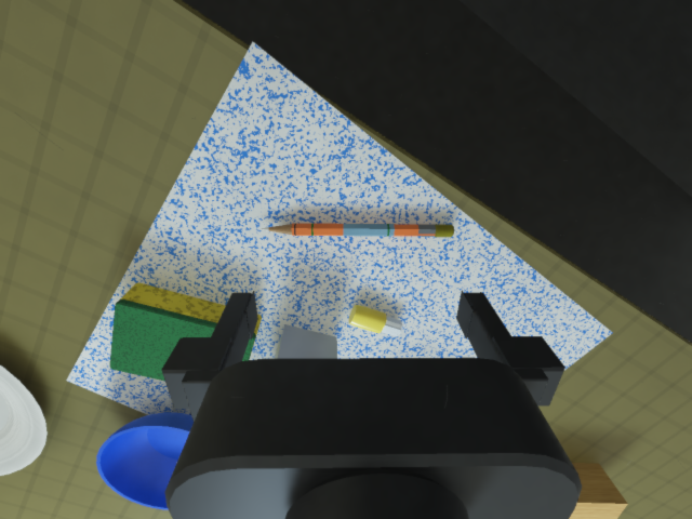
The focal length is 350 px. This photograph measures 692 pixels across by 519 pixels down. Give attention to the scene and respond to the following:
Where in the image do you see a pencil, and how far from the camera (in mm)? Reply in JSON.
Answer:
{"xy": [364, 229], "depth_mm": 243}

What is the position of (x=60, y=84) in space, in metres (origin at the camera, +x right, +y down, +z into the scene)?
(-0.169, -0.103, 0.207)

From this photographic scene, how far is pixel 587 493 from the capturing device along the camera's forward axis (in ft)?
1.139

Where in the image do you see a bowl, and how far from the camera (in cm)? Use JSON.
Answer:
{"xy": [144, 456], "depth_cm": 33.6}

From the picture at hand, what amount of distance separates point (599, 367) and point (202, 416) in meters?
0.350

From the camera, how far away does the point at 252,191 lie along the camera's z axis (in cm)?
23.8

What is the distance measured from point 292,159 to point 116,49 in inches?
4.51

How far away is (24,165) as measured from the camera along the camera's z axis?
0.226m

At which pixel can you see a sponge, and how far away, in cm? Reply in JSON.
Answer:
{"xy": [159, 328], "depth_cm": 24.8}

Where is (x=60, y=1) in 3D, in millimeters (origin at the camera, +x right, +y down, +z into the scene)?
(-155, -140, 190)

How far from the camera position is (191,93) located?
21.1 centimetres

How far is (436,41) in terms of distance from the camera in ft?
2.847

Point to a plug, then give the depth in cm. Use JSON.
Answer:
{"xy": [374, 320], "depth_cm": 27.1}

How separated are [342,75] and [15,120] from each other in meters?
0.803

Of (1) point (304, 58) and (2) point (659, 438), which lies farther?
(1) point (304, 58)

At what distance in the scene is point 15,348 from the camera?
0.288 m

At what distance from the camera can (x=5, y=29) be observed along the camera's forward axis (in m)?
0.195

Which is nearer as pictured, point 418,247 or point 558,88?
point 418,247

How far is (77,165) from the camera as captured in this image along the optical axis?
0.227 metres

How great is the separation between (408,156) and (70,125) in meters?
0.213

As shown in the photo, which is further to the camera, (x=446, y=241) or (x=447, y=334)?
(x=447, y=334)
